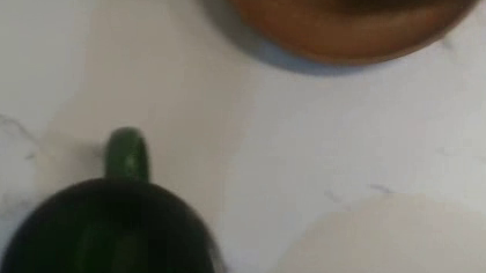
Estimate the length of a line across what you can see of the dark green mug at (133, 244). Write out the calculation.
Actual span ≈ 8.8 cm
Edges: (0, 272), (206, 229)
Span in pixels = √((206 - 0)² + (272 - 229)²) = 210 px
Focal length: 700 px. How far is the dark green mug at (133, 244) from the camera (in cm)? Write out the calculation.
Distance = focal length · actual span / span in pixels = 700 · 8.8 / 210 = 29.3 cm
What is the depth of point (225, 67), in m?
0.354
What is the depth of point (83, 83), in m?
0.354
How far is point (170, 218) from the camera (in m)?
0.284
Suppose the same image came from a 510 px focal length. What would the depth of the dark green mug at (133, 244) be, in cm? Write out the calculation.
Distance = focal length · actual span / span in pixels = 510 · 8.8 / 210 = 21.4 cm
